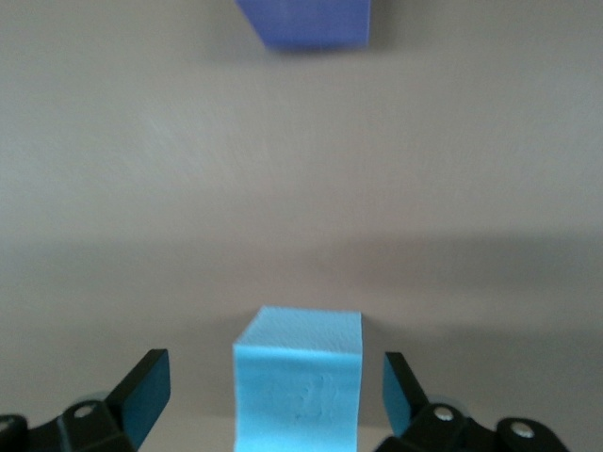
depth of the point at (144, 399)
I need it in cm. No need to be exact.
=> It's about 13 centimetres away.
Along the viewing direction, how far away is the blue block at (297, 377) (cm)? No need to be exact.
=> That's 17 centimetres.
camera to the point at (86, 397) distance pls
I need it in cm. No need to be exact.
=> Around 25 centimetres.
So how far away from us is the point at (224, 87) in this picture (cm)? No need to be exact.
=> 22 centimetres, roughly.
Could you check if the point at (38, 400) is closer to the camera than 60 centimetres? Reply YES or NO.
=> YES.
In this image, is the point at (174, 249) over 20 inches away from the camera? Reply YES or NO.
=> NO.
